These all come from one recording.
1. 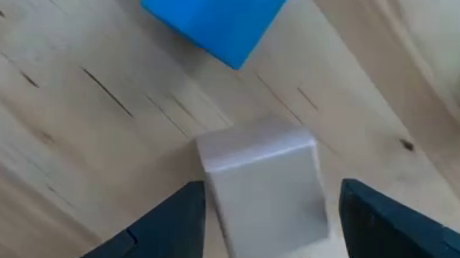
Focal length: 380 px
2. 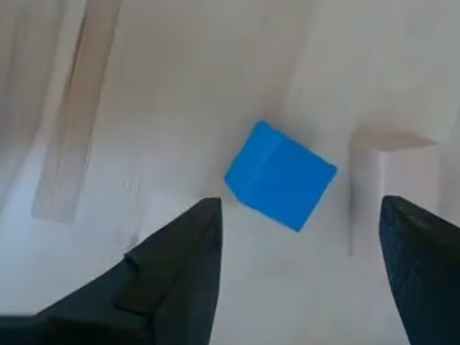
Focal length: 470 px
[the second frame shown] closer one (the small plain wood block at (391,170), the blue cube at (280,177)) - the blue cube
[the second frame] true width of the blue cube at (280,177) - 3.9 cm
